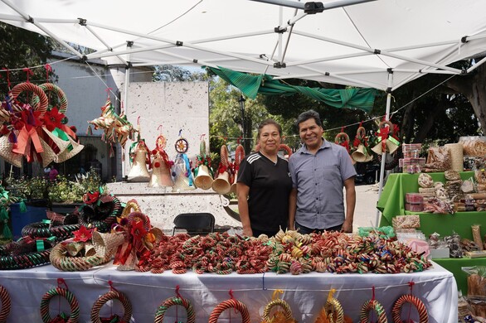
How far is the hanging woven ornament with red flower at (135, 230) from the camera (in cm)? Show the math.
Edge pixels: (148, 216), (117, 268)
True size ≈ 35.6 cm
Apparent size = √((148 - 117)² + (268 - 216)²) = 61 px
Focal length ≈ 370 px
Distance from the camera = focal length · true size / apparent size = 370 · 35.6 / 61 = 215.9 cm
